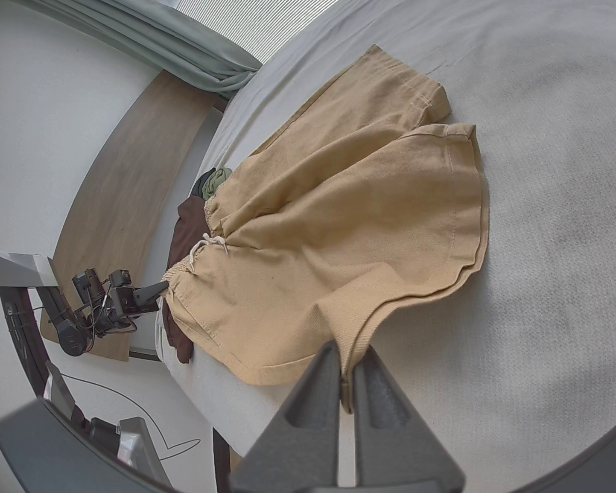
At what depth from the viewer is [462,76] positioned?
141 mm

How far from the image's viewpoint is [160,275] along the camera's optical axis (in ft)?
2.951

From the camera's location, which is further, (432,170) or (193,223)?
(193,223)

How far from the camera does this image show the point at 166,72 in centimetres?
97.6

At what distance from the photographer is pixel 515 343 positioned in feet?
0.283

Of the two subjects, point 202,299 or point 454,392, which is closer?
point 454,392

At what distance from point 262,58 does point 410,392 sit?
155.8 cm

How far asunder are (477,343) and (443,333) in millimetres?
23

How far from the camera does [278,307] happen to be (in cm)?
23.8

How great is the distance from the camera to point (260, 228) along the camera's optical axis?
0.266 m

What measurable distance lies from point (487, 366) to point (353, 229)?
145mm

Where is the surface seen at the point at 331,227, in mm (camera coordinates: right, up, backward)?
(21, 17, -201)

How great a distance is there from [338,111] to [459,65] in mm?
152

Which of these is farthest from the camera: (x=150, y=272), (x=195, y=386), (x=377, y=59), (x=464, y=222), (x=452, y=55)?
(x=150, y=272)

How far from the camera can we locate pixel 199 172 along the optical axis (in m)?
0.919

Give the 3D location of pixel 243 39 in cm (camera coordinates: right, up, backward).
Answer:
(-41.4, 113.7, -93.1)

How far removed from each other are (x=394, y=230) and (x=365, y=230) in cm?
2.6

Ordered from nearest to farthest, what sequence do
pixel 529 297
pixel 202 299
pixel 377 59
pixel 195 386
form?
pixel 529 297
pixel 377 59
pixel 202 299
pixel 195 386

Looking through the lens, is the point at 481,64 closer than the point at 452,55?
Yes

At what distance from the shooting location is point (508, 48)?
10.3 centimetres

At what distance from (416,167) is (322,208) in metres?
0.090

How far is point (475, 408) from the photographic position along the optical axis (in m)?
0.091

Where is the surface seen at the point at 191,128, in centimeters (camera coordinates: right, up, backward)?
(-66.9, 63.3, -107.7)
